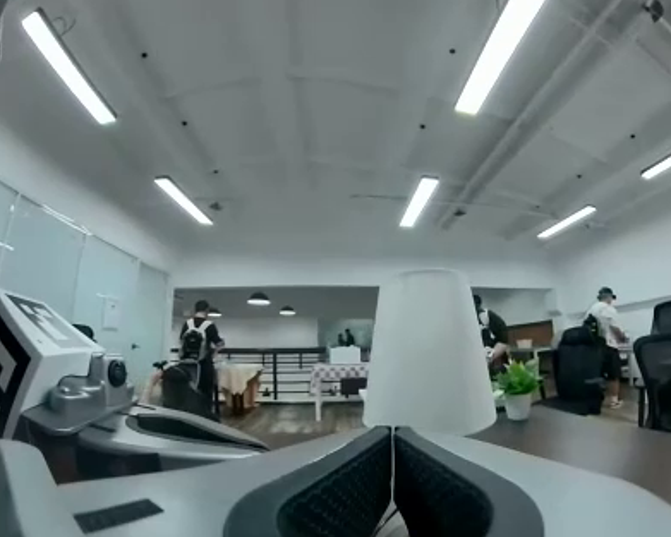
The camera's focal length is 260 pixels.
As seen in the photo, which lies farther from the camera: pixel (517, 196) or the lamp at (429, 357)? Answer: pixel (517, 196)
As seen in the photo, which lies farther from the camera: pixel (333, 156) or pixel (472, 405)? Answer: pixel (333, 156)
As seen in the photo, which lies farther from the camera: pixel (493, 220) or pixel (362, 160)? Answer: pixel (493, 220)
